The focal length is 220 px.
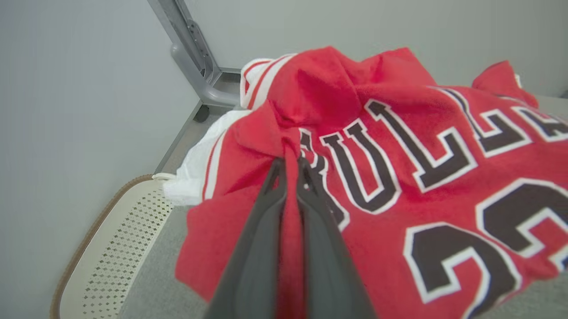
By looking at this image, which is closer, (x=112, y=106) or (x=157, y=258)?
(x=157, y=258)

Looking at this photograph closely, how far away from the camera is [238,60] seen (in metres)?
0.675

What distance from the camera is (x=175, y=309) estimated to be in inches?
5.53

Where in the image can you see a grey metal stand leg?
(195, 58)

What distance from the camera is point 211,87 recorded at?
2.196 ft

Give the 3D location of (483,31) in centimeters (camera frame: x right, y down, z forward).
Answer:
(40.1, -24.4, 41.2)

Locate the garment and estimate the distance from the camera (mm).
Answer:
[399, 146], 145 mm

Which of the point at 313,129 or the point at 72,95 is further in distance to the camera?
the point at 72,95

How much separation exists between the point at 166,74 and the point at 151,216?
347 mm

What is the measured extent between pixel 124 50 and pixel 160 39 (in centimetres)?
10.1

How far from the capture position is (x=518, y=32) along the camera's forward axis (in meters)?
0.392

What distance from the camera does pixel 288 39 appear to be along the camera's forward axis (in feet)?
1.849

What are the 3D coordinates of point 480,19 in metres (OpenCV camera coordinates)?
(0.383, -0.259, 0.397)

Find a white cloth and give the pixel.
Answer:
[195, 164]

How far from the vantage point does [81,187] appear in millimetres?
399

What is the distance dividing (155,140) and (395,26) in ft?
2.051

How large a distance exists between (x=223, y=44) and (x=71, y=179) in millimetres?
503

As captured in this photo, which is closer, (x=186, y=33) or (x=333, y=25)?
(x=333, y=25)

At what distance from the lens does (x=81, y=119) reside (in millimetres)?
378

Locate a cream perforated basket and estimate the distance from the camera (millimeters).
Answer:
(115, 247), 439 millimeters

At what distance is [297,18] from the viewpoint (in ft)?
1.678
